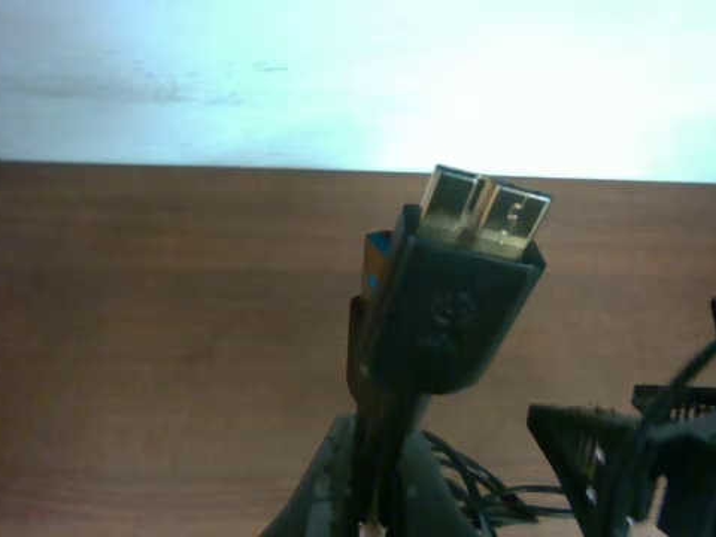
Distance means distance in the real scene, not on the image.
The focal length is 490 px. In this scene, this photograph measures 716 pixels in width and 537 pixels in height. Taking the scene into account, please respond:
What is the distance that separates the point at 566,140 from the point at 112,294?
59.4 centimetres

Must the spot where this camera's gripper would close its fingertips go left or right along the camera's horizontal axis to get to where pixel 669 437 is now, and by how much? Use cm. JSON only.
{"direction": "right", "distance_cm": 13.6}

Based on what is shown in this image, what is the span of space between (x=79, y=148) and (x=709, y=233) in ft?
2.83

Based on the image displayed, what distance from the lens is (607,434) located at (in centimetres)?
21.9

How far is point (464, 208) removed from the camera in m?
0.07

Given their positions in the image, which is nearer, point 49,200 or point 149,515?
point 149,515

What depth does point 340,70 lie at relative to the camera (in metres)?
0.52

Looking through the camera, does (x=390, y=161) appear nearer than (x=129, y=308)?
No

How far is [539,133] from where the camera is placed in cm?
59.9

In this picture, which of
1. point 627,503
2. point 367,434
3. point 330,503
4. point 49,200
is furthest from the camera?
point 49,200

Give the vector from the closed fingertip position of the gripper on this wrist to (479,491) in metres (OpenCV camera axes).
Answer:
(0.124, 0.201, 0.407)

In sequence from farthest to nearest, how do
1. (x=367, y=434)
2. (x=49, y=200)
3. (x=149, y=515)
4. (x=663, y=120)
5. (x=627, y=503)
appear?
(x=49, y=200) → (x=663, y=120) → (x=149, y=515) → (x=627, y=503) → (x=367, y=434)

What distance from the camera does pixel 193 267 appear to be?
0.61 metres

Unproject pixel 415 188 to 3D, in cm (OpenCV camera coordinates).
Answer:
(8.0, -11.0, 66.6)

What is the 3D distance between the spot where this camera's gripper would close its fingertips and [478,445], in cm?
47.5

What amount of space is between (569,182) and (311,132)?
37.0 centimetres

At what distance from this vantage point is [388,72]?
1.703ft

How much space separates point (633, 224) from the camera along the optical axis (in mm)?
650

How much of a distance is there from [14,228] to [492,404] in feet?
2.05

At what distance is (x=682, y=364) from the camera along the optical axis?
565 mm

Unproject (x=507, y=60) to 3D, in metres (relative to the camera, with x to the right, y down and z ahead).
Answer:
(0.158, -0.218, 0.499)

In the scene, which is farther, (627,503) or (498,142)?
(498,142)

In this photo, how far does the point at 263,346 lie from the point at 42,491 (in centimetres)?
25.7

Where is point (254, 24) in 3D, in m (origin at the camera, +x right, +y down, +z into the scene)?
(-0.100, -0.236, 0.472)

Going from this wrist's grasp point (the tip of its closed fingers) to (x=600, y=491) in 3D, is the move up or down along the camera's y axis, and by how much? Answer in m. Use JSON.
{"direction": "down", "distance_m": 0.070}

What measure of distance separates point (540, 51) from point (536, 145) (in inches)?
6.04

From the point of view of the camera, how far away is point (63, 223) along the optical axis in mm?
633
